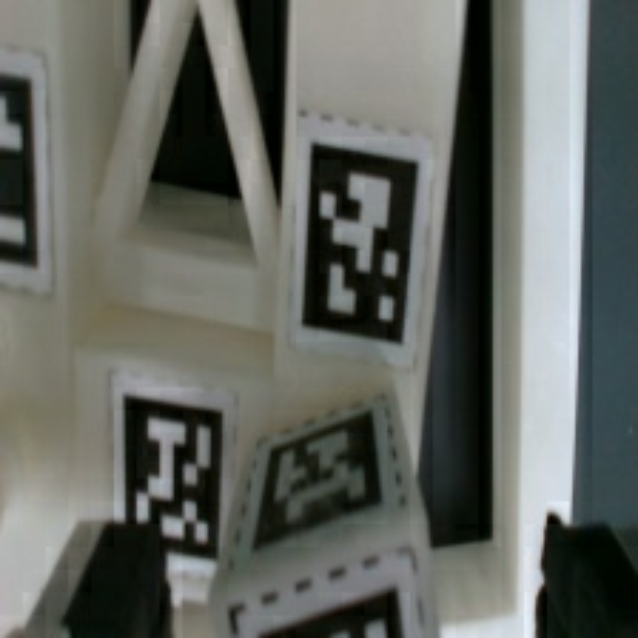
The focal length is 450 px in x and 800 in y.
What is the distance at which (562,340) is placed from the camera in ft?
0.52

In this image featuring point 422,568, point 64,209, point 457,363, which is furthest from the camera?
point 457,363

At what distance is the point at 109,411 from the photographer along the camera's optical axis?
9.0 cm

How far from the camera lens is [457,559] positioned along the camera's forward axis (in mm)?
203

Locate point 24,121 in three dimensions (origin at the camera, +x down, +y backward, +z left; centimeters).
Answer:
(-1.9, -8.0, 5.3)

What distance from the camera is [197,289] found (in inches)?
3.69

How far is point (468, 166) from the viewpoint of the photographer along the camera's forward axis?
0.18 m

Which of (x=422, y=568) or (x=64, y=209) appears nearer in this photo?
(x=422, y=568)

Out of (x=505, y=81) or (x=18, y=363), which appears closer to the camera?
(x=18, y=363)

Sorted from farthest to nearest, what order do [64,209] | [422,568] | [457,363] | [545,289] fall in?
1. [457,363]
2. [545,289]
3. [64,209]
4. [422,568]

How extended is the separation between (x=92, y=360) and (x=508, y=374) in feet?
0.47

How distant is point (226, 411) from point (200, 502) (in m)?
0.01

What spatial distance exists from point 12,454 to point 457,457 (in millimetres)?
166

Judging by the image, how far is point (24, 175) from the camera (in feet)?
0.27

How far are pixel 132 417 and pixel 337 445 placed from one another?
42 mm

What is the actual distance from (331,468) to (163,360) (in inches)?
1.46

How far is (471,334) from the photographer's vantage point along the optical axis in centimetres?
19.1

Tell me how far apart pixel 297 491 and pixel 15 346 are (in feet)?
0.19

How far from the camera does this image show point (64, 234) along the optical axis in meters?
0.08

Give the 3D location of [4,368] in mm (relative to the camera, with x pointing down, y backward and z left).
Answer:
(6, -88, 62)

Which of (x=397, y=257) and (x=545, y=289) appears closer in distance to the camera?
(x=397, y=257)

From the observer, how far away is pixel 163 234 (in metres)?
0.10

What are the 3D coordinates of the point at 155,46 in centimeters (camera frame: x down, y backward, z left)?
(-2.9, -8.7, 3.2)
